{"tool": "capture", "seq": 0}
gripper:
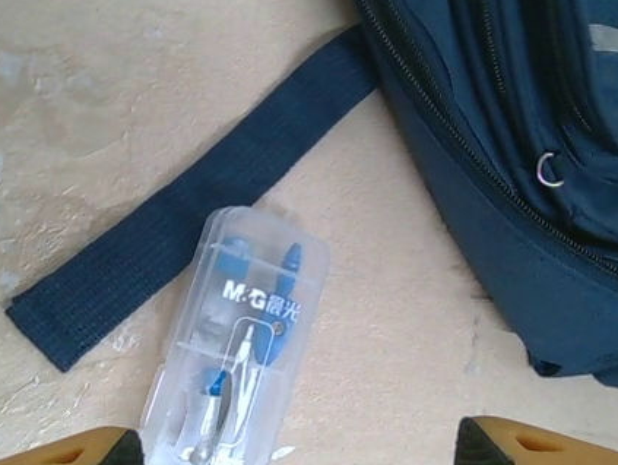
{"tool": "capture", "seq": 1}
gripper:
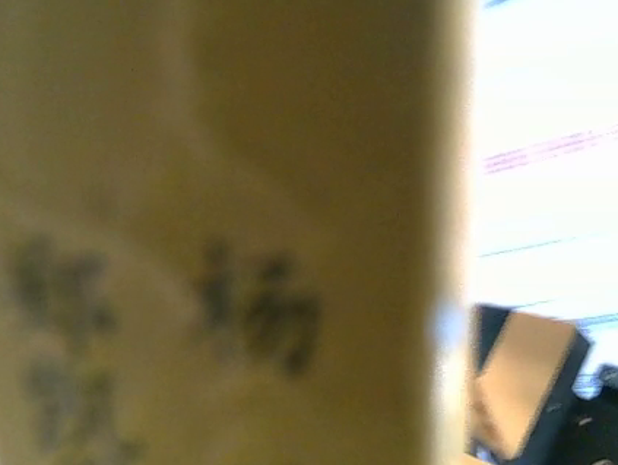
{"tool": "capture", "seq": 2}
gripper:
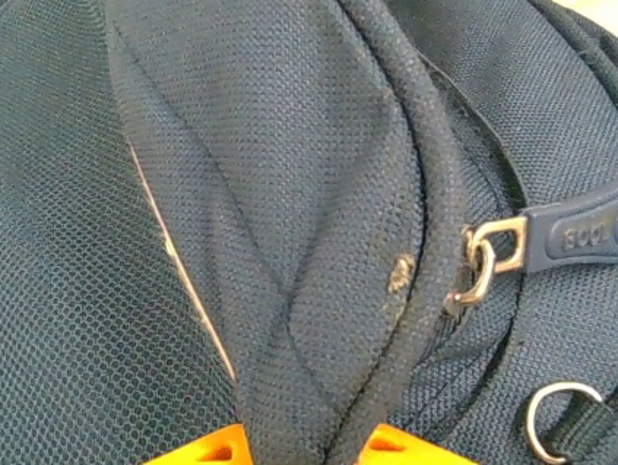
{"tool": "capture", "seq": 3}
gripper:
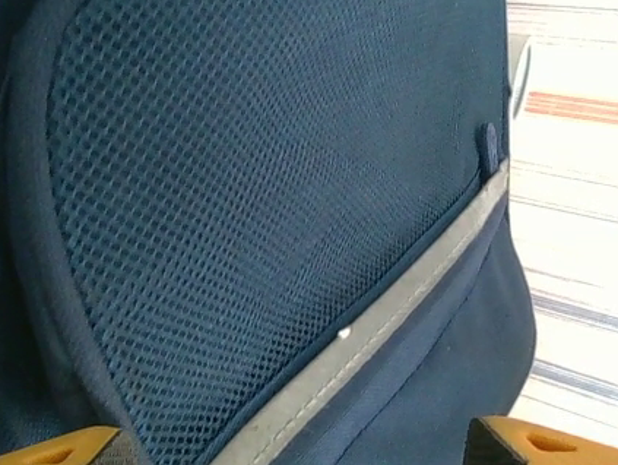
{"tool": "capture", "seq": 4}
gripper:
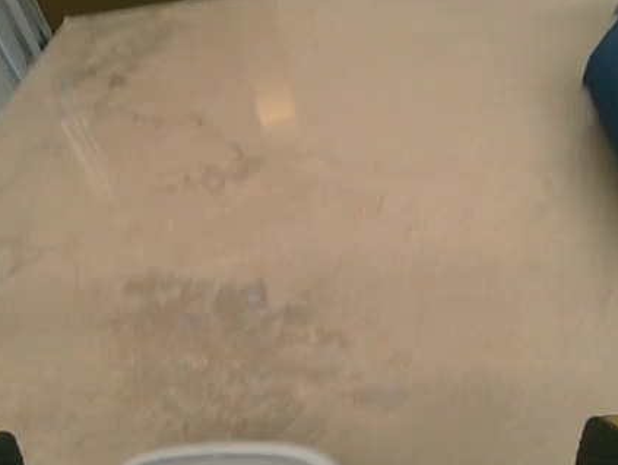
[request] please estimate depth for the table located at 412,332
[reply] 9.4 inches.
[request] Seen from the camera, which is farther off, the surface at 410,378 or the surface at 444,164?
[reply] The surface at 444,164.
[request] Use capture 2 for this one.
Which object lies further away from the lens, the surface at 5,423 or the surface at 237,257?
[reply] The surface at 5,423.
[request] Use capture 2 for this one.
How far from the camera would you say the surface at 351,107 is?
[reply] 3.1 inches.
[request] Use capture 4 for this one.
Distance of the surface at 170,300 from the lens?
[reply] 10.7 inches.
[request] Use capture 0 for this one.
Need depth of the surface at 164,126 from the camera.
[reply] 7.1 inches.
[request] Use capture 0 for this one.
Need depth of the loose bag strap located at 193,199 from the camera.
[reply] 7.1 inches.
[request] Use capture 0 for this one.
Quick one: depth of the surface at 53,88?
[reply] 6.4 inches.
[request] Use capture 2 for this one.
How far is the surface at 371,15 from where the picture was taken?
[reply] 3.1 inches.
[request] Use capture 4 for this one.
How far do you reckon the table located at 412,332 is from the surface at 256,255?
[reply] 3.5 inches.
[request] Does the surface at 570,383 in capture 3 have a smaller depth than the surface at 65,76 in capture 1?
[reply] No.
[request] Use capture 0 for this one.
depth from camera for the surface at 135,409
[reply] 6.8 inches.
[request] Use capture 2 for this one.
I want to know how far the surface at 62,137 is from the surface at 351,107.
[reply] 4.1 inches.
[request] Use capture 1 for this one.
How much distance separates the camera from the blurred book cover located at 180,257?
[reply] 1.9 inches.
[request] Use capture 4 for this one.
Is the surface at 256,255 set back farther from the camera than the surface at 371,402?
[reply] Yes.
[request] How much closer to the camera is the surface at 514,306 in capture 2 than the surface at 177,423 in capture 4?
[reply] 4.5 inches.
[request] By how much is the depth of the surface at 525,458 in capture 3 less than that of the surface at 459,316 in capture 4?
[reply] 6.5 inches.
